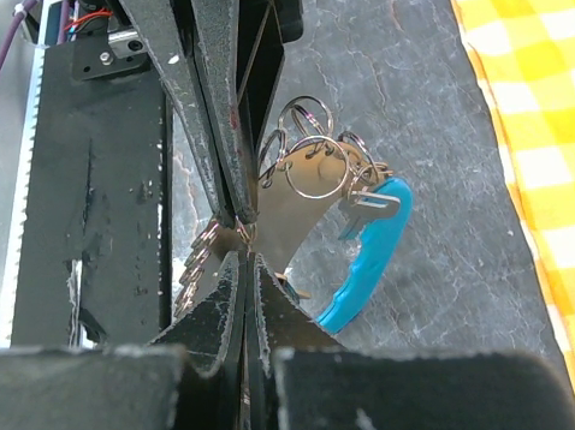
[request] Depth estimate for pixel (561, 115), please.
[a] 38 mm
[b] 151 mm
[c] 303 mm
[d] 76 mm
[reply] [c]
[request] Depth reading at pixel (264, 305)?
[a] 103 mm
[b] 49 mm
[reply] [a]
[request] So how far is pixel (443, 227) from pixel (561, 115)?
[a] 102 mm
[b] 169 mm
[reply] [a]
[request] Pixel (498, 339) or pixel (249, 196), farther from camera?
[a] pixel (249, 196)
[b] pixel (498, 339)
[reply] [b]
[request] what depth is pixel (443, 227) at
[a] 140 mm
[b] 299 mm
[c] 65 mm
[d] 639 mm
[reply] [b]
